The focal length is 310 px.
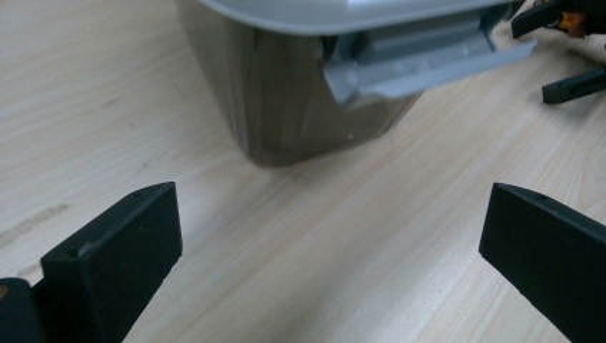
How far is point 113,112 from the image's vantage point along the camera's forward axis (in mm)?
216

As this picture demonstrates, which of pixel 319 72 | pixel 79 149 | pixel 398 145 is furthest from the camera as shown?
pixel 398 145

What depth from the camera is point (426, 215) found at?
212mm

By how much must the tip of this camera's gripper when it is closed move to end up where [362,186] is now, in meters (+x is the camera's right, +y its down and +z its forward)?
(0.031, 0.003, 0.102)

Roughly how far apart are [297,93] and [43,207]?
0.161 m

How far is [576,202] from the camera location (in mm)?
237

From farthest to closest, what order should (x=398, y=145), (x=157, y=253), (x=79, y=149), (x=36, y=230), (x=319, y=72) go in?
(x=398, y=145)
(x=79, y=149)
(x=36, y=230)
(x=319, y=72)
(x=157, y=253)

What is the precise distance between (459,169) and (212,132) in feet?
0.610

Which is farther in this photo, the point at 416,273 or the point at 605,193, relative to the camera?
the point at 605,193

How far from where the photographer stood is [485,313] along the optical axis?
0.185m

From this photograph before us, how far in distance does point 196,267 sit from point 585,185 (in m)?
0.298

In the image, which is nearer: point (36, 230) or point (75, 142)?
point (36, 230)

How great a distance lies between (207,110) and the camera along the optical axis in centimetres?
22.8

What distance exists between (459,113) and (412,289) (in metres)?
0.161

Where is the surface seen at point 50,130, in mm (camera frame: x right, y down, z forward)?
(-164, -27, 199)

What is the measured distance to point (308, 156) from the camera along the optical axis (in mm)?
210

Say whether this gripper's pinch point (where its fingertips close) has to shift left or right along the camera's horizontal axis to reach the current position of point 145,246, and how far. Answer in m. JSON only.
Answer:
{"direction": "left", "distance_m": 0.045}

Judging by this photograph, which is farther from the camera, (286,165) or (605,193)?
(605,193)

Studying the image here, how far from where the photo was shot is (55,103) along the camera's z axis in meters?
0.210

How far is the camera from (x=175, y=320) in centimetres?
15.9

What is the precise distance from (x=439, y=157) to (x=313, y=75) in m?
0.147

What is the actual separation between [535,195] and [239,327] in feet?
0.482

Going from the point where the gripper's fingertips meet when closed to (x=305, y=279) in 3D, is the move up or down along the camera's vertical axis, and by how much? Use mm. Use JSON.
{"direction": "down", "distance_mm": 55}

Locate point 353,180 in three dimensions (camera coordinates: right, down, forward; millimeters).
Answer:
(35, 6, 216)

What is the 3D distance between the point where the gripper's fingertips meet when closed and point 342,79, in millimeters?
47

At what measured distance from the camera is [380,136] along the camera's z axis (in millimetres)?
238

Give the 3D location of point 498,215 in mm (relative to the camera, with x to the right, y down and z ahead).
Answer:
(51, 11, 81)
